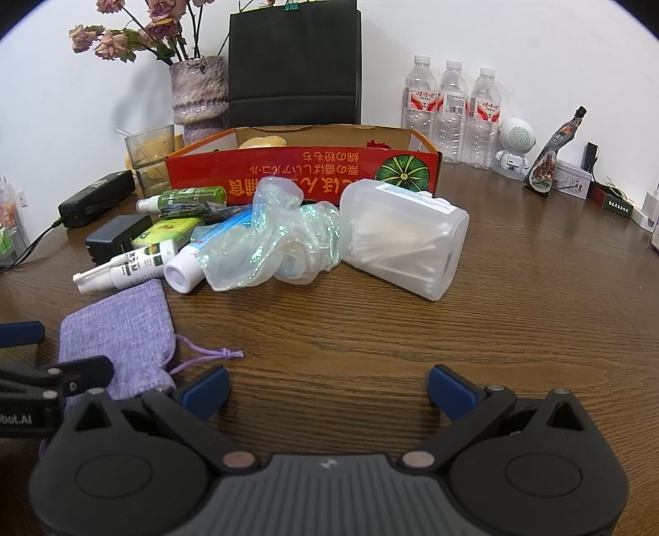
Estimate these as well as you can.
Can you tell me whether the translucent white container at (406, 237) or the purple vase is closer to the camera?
the translucent white container

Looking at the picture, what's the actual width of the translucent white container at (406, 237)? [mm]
about 87 millimetres

